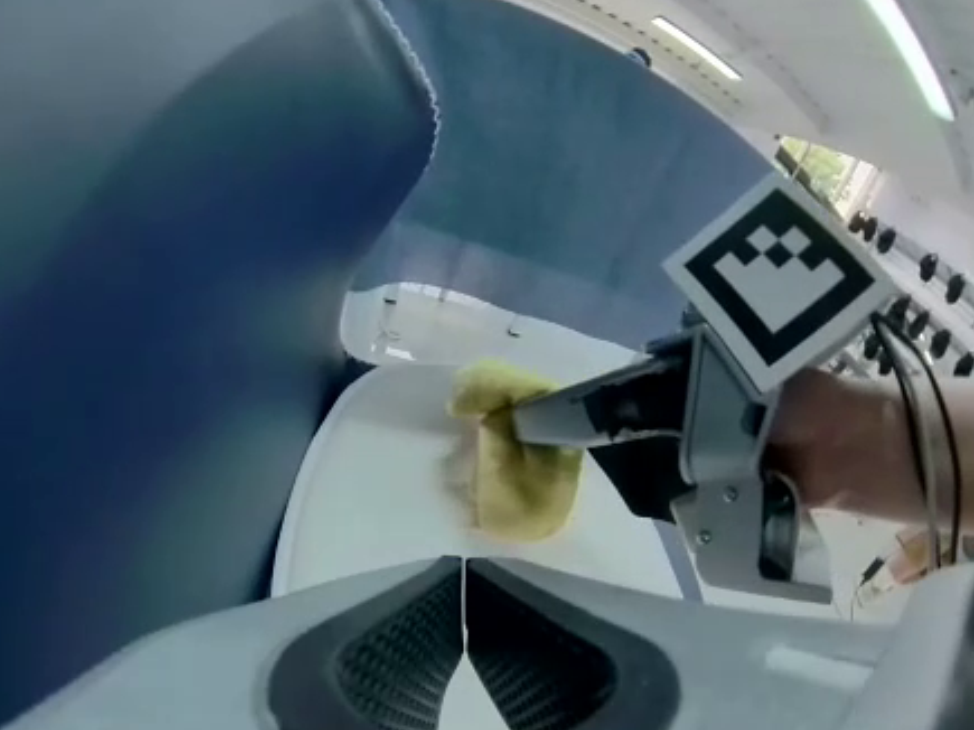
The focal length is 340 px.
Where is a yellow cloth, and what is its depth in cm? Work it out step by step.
Position in the image: (522, 487)
Opposite edges: (498, 362), (540, 538)
Apparent size = sqrt((540 - 498)^2 + (538 - 362)^2) = 181 px
Actual size ≈ 11.7 cm
Distance from the camera = focal length * actual size / apparent size = 340 * 11.7 / 181 = 22.0 cm
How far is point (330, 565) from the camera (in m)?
0.184
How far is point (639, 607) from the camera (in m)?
0.067
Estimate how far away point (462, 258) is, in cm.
38.9
